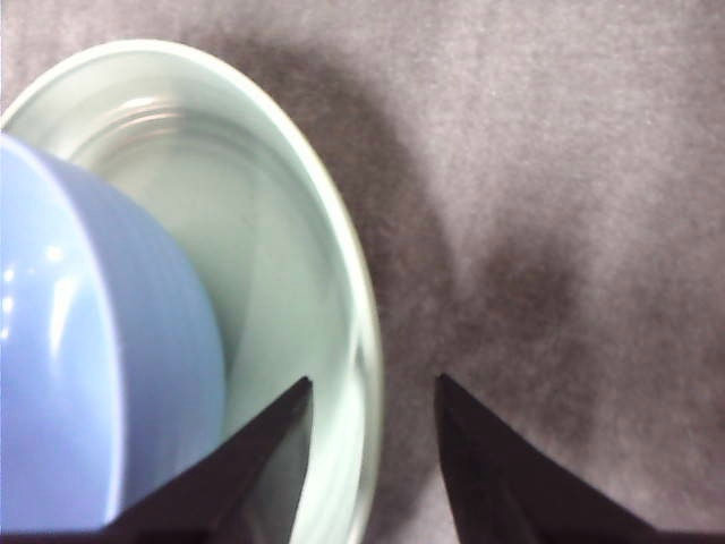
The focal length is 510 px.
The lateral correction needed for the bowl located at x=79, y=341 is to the left.
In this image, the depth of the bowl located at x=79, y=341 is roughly 16.9cm.
